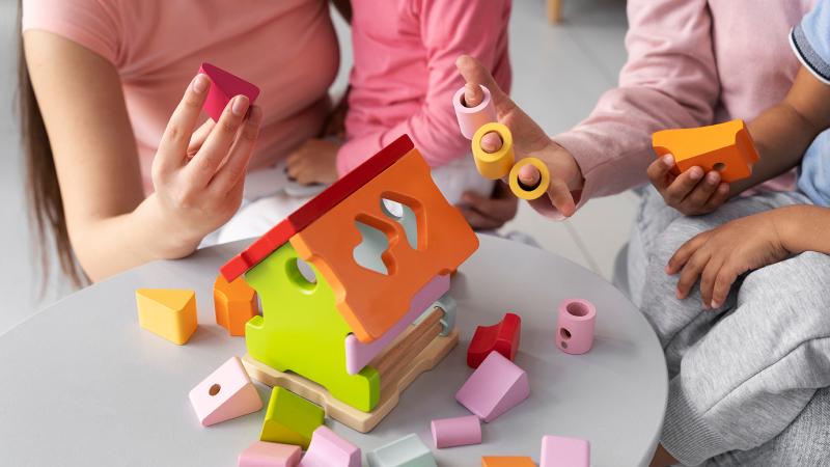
farther from camera: the green wooden block seen at (x=305, y=330) or the point at (x=635, y=75)?
point at (x=635, y=75)
Tell me how far into the scene the light pink block seen at (x=378, y=346) sits, measured from the camera. Use centimeters. Just the number.
96.5
Give the depth of the point at (x=648, y=366) relative to the camera. Use centimeters. Just the number.
102.7
Pick the nearer of the wooden toy house seen at (x=357, y=287) and the point at (x=660, y=63).
wooden toy house seen at (x=357, y=287)
depth of the red wooden block seen at (x=315, y=208)
Use centimeters. Just the number.
93.7
Depth of the point at (x=283, y=85) from the viewer in centimeters? Just the number.
143.9
Roughly how far is the wooden toy house seen at (x=357, y=287) from the green wooden block seen at (x=305, y=330) in the actual scene in centimeters? Just the number.
6.3
Tell me the distance between the red wooden block seen at (x=315, y=208) and the point at (x=635, y=75). Use centimeters. Just the number.
50.8
